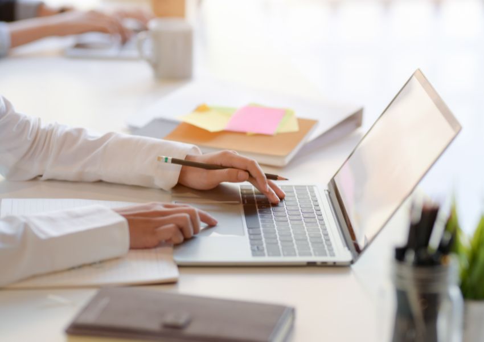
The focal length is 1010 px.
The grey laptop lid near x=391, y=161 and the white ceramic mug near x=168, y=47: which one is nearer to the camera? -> the grey laptop lid
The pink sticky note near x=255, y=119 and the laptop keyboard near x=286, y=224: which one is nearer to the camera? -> the laptop keyboard
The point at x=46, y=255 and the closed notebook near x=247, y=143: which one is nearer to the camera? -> the point at x=46, y=255
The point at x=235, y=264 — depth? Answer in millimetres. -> approximately 1082 millimetres
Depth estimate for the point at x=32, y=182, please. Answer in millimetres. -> approximately 1293 millimetres
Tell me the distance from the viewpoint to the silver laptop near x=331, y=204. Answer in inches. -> approximately 48 inches
